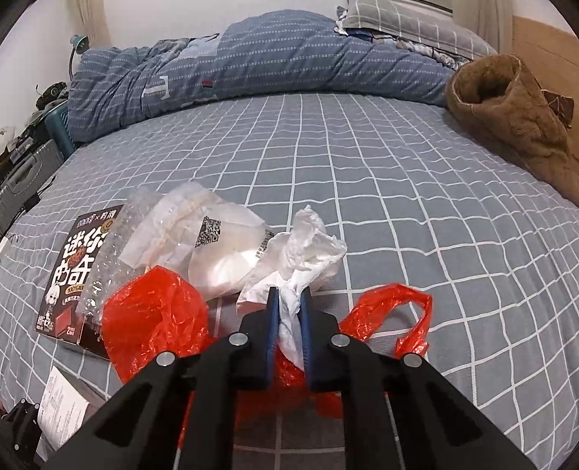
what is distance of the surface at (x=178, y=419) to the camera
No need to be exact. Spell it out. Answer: fifty millimetres
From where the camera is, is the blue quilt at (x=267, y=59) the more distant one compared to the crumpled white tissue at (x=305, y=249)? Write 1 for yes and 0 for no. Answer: 1
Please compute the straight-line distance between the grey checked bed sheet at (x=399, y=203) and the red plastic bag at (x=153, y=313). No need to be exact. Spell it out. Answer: two hundred forty-one millimetres
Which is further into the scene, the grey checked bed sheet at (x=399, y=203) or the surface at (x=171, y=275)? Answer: the grey checked bed sheet at (x=399, y=203)
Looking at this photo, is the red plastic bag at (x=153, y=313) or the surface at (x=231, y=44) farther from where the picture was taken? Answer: the surface at (x=231, y=44)
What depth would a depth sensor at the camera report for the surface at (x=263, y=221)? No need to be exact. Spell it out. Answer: one hundred eighty-one millimetres
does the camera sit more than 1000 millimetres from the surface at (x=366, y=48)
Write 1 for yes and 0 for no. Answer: 0
